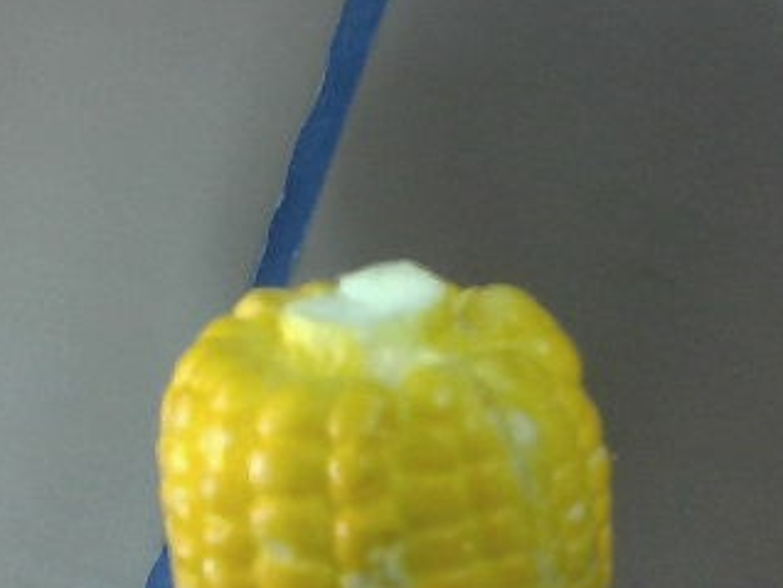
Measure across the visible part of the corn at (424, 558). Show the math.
Actual size: about 5.3 cm
Endpoints: (173, 558), (609, 558)
Size in the image = 609 - 173 = 436 px
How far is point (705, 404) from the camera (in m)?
0.303
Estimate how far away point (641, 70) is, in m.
0.292
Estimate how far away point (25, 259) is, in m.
0.302
